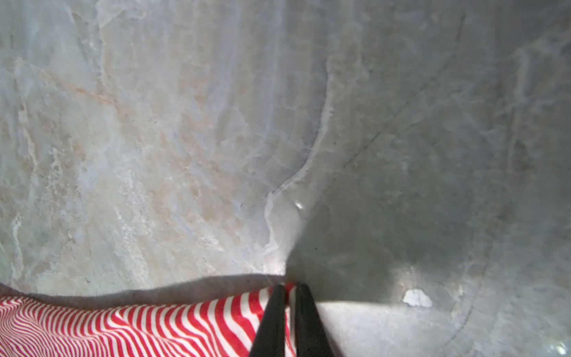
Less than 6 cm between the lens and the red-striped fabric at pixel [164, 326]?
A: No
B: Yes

A

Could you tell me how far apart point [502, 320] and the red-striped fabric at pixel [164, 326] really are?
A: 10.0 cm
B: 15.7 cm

B

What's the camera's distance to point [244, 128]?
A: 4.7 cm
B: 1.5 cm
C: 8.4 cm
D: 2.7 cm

C

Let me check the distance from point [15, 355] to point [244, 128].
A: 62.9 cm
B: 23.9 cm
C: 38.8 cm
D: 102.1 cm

C

